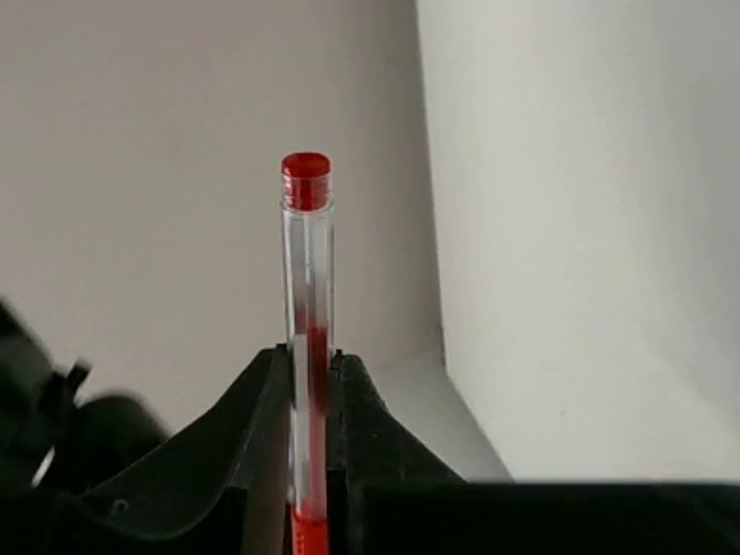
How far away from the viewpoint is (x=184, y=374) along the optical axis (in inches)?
37.38

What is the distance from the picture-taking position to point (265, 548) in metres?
0.09

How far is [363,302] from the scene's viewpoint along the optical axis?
998mm

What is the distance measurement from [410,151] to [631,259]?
463 mm

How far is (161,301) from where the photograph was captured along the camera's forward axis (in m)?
0.88

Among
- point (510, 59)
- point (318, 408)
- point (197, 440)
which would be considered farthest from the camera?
point (510, 59)

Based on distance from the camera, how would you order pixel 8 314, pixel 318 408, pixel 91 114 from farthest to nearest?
pixel 91 114
pixel 8 314
pixel 318 408

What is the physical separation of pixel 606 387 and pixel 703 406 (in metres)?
0.12

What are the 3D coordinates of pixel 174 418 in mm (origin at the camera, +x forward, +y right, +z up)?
(982, -263, -189)

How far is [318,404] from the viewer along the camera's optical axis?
0.14 meters

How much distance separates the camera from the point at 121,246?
32.23 inches

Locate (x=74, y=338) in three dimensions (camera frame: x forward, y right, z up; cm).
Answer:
(85.8, -34.9, -7.3)

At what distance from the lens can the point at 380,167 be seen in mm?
889

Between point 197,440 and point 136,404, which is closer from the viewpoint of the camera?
point 197,440

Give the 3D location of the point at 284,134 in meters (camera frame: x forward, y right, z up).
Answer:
(0.821, -0.096, 0.158)

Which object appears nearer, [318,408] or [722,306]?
[318,408]

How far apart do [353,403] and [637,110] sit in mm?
354

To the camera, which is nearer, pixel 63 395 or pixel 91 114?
pixel 63 395

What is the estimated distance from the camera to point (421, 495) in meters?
0.03

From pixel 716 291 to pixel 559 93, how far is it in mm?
167

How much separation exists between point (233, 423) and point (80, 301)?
79.6cm

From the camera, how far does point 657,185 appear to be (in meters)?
0.42

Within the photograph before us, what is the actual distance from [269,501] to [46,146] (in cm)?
72.9
